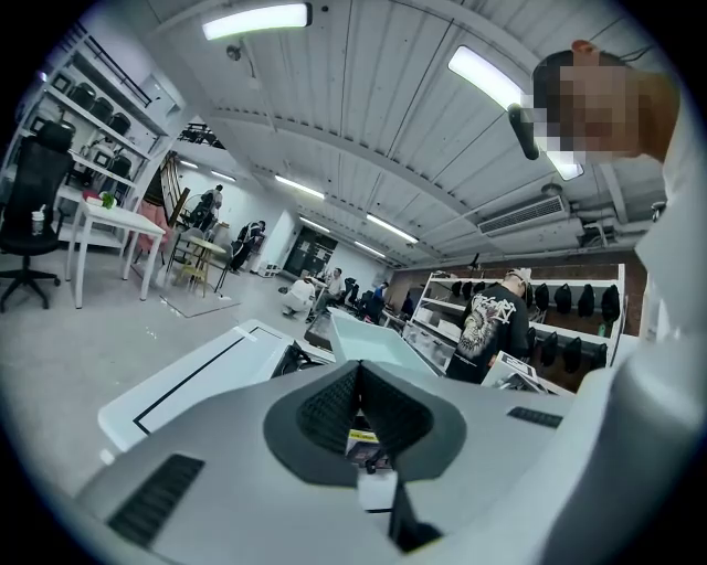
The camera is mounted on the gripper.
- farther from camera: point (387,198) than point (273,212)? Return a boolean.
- false
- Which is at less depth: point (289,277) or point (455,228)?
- point (455,228)
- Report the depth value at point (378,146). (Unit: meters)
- ~1.88 metres
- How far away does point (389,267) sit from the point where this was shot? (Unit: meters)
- ~4.96 metres
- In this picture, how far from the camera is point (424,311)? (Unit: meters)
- ~2.87 metres
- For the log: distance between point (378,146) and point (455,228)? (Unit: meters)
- ~2.08 metres
